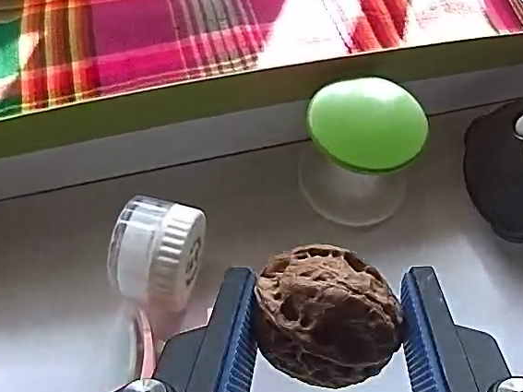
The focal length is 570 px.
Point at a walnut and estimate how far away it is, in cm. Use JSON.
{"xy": [329, 326], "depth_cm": 10.2}
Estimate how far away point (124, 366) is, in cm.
13.3
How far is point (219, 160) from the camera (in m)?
0.174
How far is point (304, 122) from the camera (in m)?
0.175
